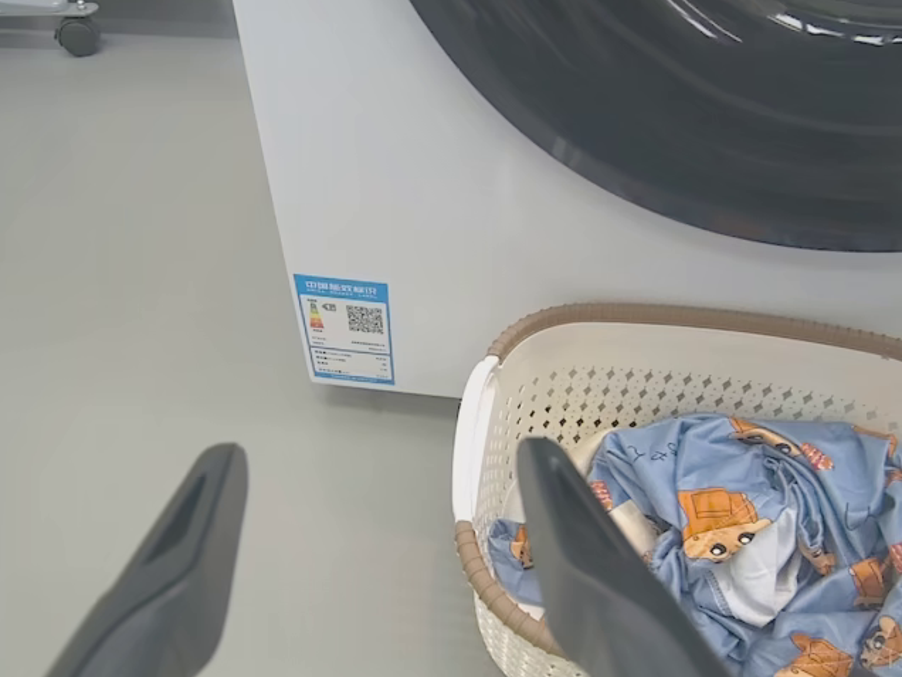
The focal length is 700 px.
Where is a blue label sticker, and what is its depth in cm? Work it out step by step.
Position in the image: (346, 329)
Edges: (303, 333), (390, 327)
Apparent size = √((390 - 303)² + (333 - 327)²) = 87 px
Real size ≈ 6.4 cm
Distance = focal length × real size / apparent size = 700 × 6.4 / 87 = 51.5 cm
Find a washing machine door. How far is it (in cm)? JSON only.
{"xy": [739, 112], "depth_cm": 28.0}
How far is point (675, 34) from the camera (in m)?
0.267
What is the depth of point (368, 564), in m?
0.463
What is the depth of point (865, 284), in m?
0.364
